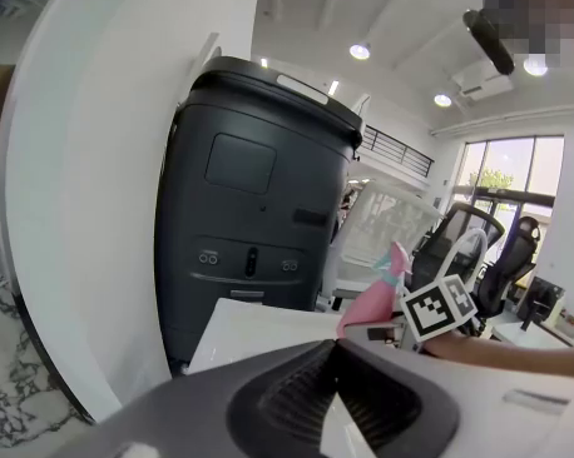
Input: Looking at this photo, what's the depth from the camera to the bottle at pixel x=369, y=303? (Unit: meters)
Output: 0.274 meters.
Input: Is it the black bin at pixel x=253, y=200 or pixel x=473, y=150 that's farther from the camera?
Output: Pixel x=473, y=150.
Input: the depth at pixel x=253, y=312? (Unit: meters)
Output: 0.391 meters.
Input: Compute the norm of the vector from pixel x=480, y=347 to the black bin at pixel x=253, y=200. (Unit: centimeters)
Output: 54.0 centimeters.
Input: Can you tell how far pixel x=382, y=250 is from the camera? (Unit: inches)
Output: 31.3 inches.
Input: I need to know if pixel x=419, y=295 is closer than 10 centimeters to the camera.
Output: No.
